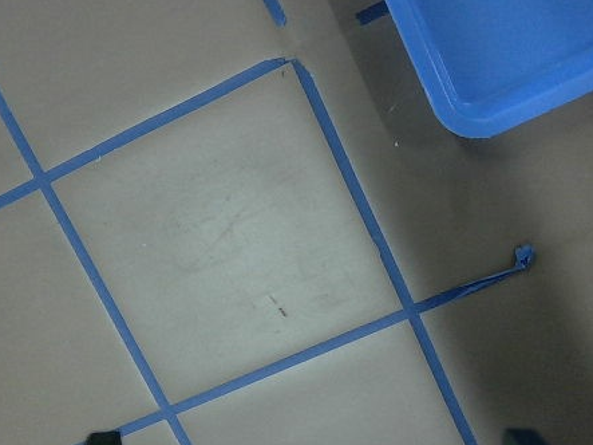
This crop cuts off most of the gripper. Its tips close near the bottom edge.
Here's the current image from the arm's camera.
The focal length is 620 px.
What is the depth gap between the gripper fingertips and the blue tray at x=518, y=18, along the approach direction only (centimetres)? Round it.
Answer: Looks like 34 centimetres.
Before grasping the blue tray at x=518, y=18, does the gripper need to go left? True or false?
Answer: False
